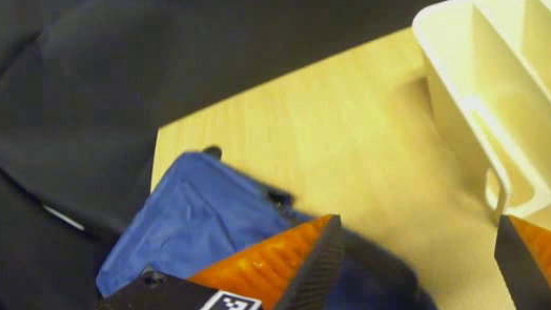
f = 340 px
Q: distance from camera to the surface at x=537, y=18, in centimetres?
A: 30.4 centimetres.
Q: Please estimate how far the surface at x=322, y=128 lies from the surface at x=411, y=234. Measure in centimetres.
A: 24.8 centimetres.
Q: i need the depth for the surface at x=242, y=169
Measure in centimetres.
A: 58.4 centimetres.
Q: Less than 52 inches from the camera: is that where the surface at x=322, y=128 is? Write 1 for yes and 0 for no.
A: 1
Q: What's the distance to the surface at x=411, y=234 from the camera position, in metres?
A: 0.396 metres.
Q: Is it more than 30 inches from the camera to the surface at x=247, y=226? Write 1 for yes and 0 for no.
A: 0
